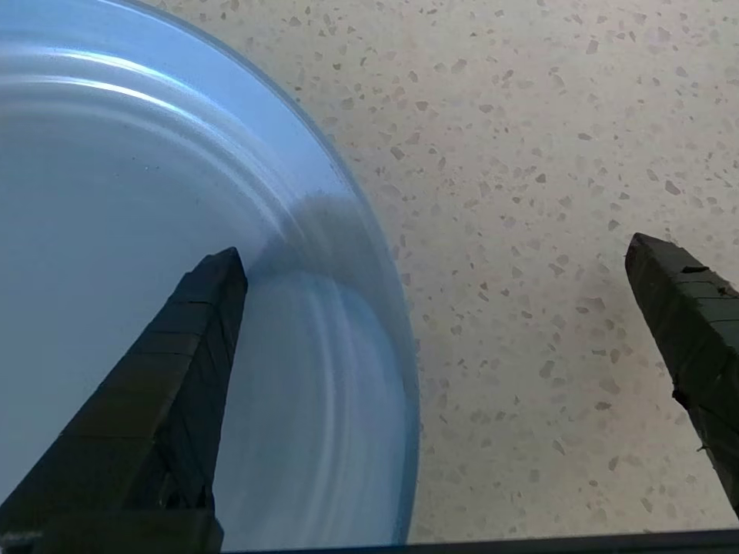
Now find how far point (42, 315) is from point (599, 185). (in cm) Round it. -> Roughly 15 cm in a straight line.
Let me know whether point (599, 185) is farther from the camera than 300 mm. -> nope
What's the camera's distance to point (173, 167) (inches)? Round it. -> It's 6 in away.
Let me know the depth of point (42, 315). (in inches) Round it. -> 5 in, roughly.
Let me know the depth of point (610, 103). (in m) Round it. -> Somewhere near 0.14 m.
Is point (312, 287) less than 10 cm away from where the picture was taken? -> nope
